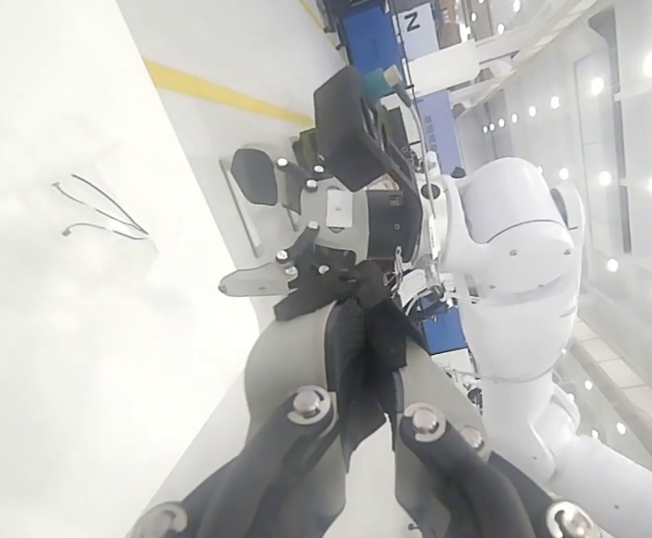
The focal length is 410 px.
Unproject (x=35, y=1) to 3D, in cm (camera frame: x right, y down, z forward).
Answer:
(-24.7, -22.7, 42.7)

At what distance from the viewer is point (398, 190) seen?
31.1cm

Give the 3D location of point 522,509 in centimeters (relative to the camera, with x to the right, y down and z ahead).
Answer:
(3.5, 4.3, 6.5)

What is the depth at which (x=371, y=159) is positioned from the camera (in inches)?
9.37

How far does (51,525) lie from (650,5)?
700.2 cm

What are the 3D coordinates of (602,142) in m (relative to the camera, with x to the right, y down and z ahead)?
(4.158, -1.848, 5.876)

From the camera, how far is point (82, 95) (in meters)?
0.444

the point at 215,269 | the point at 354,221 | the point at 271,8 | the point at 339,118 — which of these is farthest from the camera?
the point at 271,8

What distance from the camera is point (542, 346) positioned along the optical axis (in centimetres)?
35.2

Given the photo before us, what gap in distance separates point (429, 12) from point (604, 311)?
17.388 feet

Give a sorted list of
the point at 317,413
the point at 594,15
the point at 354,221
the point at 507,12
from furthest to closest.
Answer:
the point at 507,12, the point at 594,15, the point at 354,221, the point at 317,413

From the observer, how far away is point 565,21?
19.754 ft

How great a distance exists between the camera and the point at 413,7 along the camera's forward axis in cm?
600.1

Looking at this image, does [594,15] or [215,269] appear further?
[594,15]

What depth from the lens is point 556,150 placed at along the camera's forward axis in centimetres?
652.6

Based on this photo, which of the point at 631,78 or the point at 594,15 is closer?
the point at 631,78

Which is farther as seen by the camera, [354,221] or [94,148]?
[94,148]

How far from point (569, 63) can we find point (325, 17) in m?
3.808

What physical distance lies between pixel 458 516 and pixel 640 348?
24.497ft

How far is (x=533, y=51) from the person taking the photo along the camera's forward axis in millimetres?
6607

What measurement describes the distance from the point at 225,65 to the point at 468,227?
259.6 cm

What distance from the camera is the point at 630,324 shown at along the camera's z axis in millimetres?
5756

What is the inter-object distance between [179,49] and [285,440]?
7.829ft
